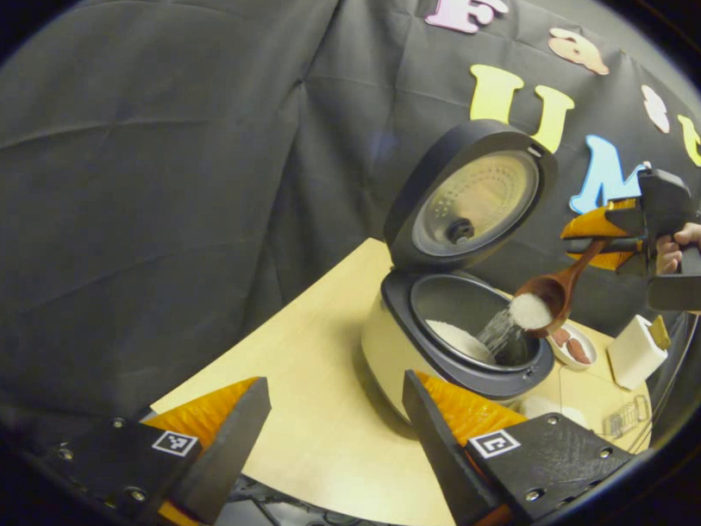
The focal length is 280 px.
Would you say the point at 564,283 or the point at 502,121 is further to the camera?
the point at 502,121

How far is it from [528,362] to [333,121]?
0.884 meters

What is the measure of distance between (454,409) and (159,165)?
715 mm

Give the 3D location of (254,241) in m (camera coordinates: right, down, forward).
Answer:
(-0.319, -0.079, 0.877)

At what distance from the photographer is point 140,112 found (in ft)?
1.240

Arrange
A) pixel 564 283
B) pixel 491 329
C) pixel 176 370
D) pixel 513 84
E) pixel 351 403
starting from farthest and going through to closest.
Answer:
pixel 176 370
pixel 513 84
pixel 491 329
pixel 351 403
pixel 564 283

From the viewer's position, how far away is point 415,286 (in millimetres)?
371

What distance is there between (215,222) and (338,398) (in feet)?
2.049

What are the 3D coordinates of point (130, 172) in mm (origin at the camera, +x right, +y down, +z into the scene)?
(-491, -229, 437)

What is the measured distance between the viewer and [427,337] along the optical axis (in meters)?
0.288

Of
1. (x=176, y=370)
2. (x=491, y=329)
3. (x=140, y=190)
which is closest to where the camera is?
(x=491, y=329)

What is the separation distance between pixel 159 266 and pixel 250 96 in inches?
23.41

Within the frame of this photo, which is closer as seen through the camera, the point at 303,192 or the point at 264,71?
the point at 264,71

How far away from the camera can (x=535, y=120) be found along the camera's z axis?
594 millimetres

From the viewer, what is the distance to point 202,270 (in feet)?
2.408

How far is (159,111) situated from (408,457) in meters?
0.867

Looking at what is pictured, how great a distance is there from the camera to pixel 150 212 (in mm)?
527

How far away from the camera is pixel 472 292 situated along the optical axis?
1.408ft

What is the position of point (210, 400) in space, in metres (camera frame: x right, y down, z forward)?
(-0.065, 0.074, 0.102)

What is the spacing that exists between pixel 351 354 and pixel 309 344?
7.4 cm

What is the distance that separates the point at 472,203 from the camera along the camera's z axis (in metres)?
0.346

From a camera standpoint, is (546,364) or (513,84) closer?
(546,364)

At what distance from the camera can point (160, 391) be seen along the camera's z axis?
0.704 meters
